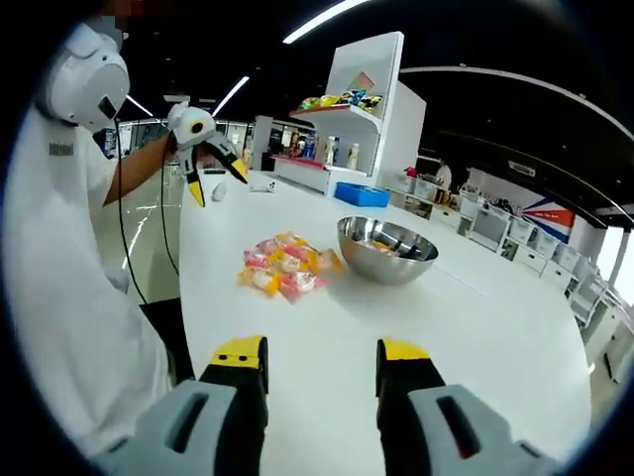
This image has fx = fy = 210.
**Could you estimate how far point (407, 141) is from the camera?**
3.05 m

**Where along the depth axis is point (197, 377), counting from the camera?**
0.14 m

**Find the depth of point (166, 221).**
2.26 m

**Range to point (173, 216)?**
2.45 m

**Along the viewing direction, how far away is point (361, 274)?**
0.36 m

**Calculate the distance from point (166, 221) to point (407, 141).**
3.90 m

